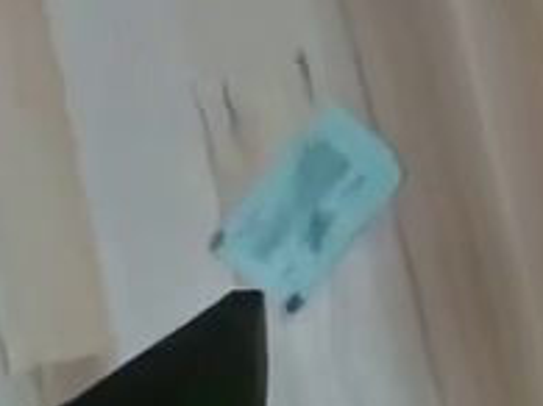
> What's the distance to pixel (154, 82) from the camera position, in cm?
29.9cm.
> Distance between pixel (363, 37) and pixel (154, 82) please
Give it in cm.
7.0cm.
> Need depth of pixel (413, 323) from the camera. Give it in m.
0.275m.
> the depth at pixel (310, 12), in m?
0.287m.
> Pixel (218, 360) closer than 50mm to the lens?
Nope.
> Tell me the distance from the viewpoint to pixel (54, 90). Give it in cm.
30.7cm.
